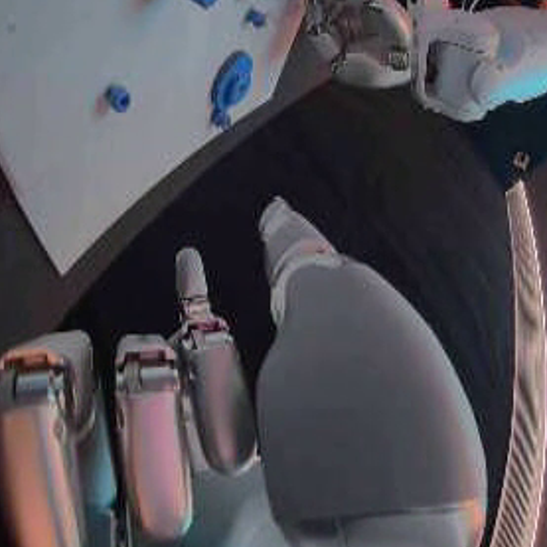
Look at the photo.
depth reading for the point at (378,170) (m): 1.22
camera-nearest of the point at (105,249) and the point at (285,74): point at (105,249)
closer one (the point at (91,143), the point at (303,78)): point at (91,143)
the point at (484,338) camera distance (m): 1.13
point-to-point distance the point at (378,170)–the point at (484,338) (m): 0.90
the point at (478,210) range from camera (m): 1.56
